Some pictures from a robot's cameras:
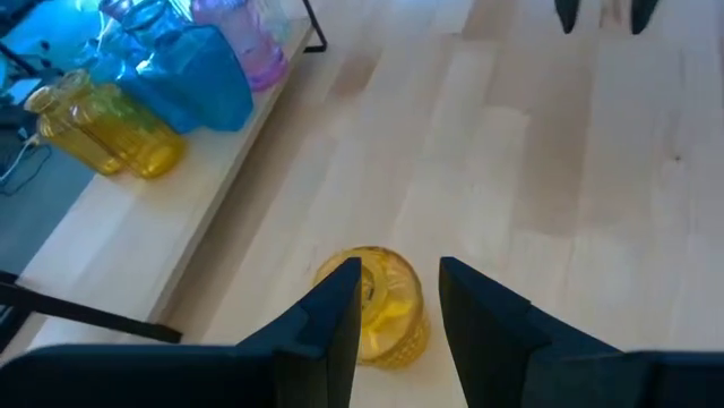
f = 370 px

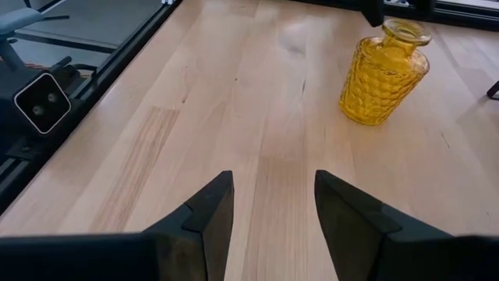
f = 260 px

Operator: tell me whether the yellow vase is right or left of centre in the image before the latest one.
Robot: left
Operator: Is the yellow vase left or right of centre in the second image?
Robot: right
